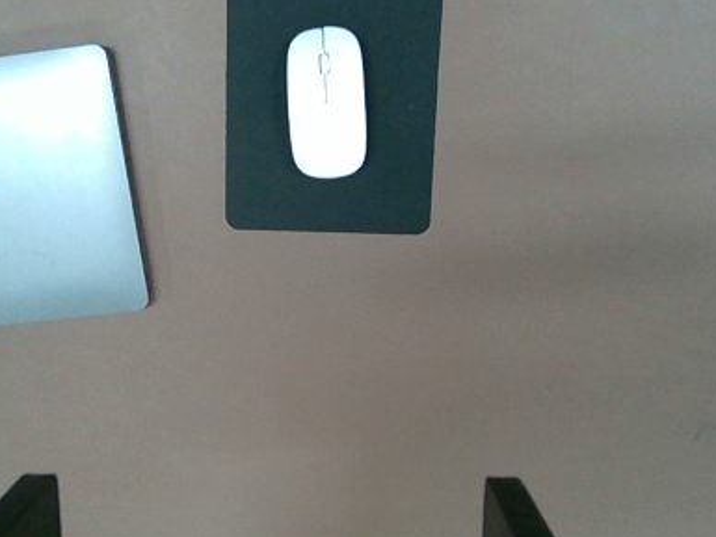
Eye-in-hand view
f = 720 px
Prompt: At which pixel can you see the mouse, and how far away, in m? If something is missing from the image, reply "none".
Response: 326,101, 0.532 m

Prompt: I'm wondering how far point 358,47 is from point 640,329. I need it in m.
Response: 0.331

